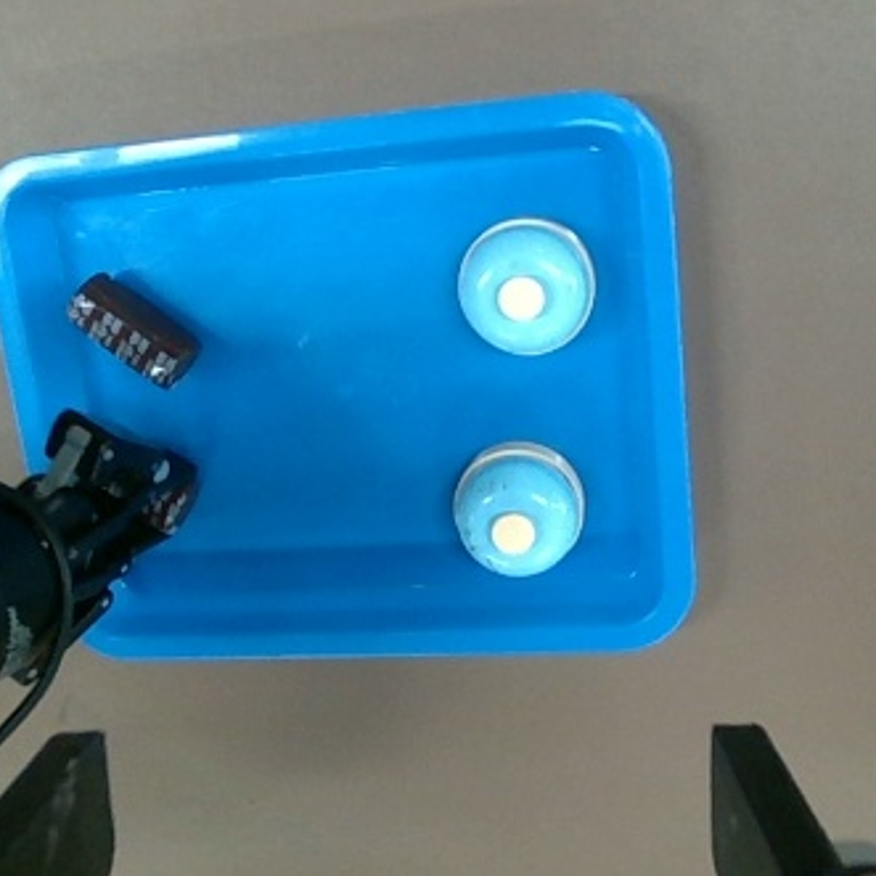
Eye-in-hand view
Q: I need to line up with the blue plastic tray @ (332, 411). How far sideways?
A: Something like 2.3 in left.
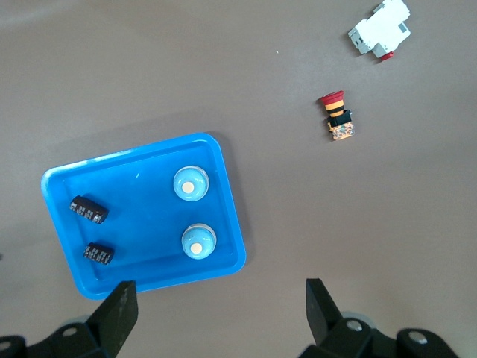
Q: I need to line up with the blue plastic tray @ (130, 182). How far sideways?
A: Something like 7.5 in left.
